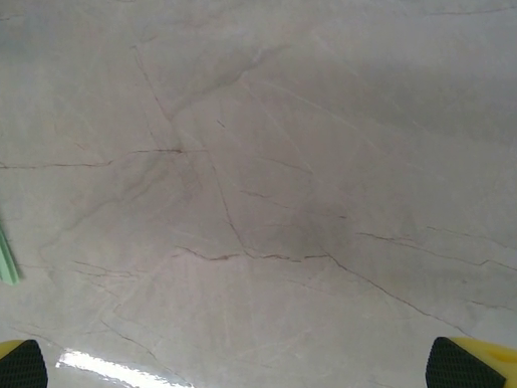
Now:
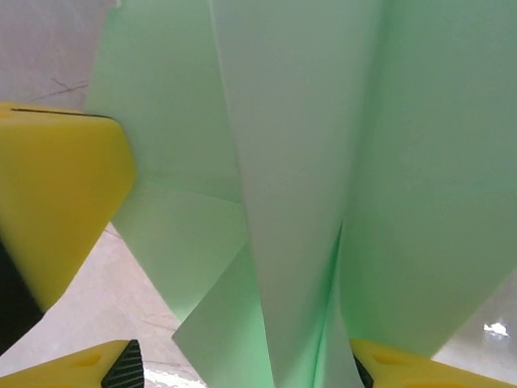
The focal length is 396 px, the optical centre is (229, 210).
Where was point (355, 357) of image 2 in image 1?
on the gripper
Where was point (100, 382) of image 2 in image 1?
on the gripper
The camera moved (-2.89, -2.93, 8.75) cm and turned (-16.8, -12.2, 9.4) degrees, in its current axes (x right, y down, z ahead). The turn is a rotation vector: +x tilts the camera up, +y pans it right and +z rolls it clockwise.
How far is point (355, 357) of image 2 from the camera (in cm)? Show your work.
Same point in image 1: it moves with the camera, so can't triangulate
Depth ≈ 7.8 cm
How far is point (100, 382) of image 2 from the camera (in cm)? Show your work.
Same point in image 1: it moves with the camera, so can't triangulate
Depth ≈ 6.9 cm
